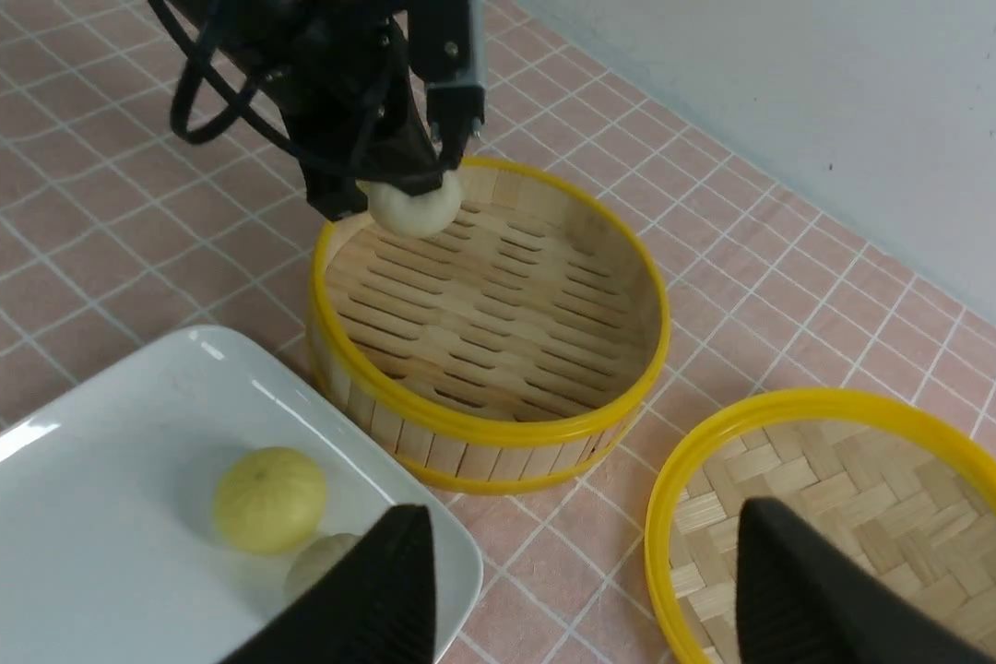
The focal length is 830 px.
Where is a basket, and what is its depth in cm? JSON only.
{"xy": [489, 326], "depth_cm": 54.0}
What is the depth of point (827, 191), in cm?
74.3
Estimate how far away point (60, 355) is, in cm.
48.3
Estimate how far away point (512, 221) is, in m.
0.600
